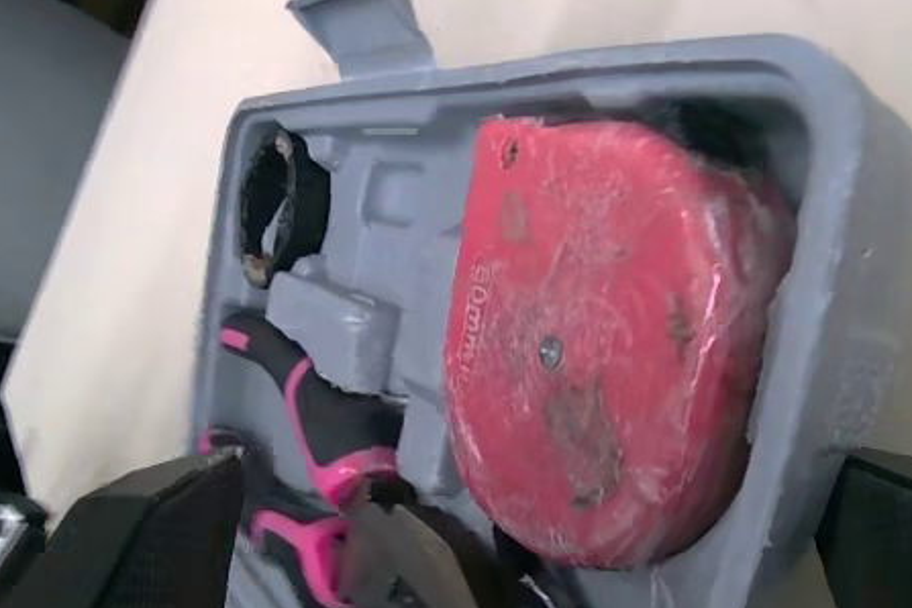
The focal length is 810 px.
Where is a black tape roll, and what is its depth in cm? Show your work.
Pixel: (284, 186)
Endpoints: (285, 131), (285, 268)
Size in pixels = 268 − 131 = 137 px
Real size ≈ 3.3 cm
Depth = focal length × real size ÷ size in pixels = 810 × 3.3 ÷ 137 = 19.5 cm
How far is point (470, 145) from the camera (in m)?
0.141
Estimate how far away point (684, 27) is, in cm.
15.6
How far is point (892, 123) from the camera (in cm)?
8.0
